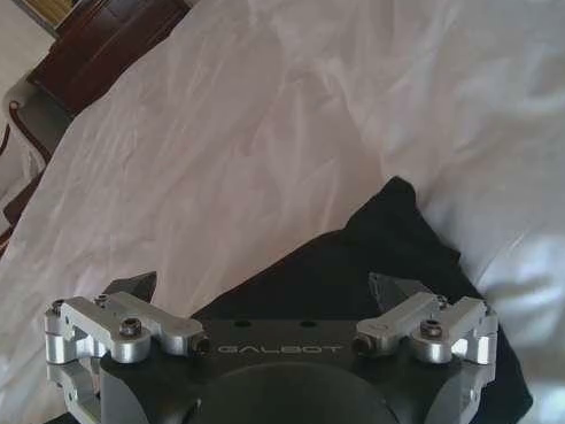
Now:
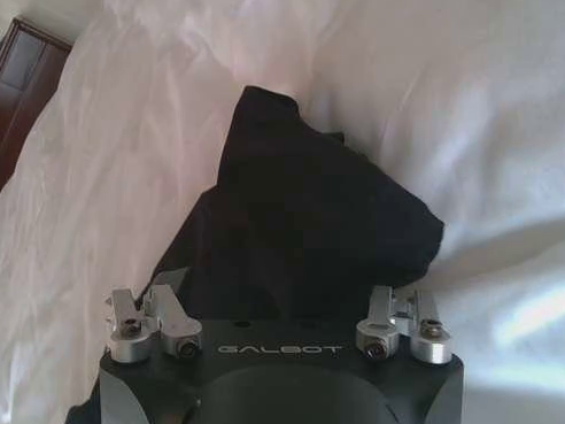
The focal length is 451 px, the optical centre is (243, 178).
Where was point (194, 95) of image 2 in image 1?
[319, 134]
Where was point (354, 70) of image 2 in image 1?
[476, 196]
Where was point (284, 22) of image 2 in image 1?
[426, 120]
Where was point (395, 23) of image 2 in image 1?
[523, 178]
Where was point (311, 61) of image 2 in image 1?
[441, 167]
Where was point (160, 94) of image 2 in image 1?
[283, 114]
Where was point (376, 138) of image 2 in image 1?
[476, 258]
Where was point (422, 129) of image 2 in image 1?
[515, 271]
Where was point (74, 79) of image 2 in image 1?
[188, 45]
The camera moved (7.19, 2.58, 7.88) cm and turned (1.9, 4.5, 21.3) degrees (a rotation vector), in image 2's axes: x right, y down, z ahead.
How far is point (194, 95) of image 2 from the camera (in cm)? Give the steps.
In image 1: (319, 134)
Lens distortion: small
With the camera's turn undone = (319, 134) rotated by (-1.9, -4.5, -21.3) degrees = (265, 131)
Shift in x = 265 - 194 = 71 px
Pixels from centre = 265 - 243 = 22 px
Depth = (focal length · move right - pixels from centre · move ahead) / shift = (451 · 7.19 - 22 · 7.88) / 71 = (3242.69 - 173.36) / 71 = 3069.33 / 71 = 43.2 cm
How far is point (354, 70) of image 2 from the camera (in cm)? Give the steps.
In image 1: (476, 196)
Lens distortion: small
With the camera's turn undone = (476, 196) rotated by (-1.9, -4.5, -21.3) degrees = (427, 133)
Shift in x = 427 - 354 = 73 px
Pixels from centre = 427 - 243 = 184 px
Depth = (focal length · move right - pixels from centre · move ahead) / shift = (451 · 7.19 - 184 · 7.88) / 73 = (3242.69 - 1449.92) / 73 = 1792.77 / 73 = 24.6 cm
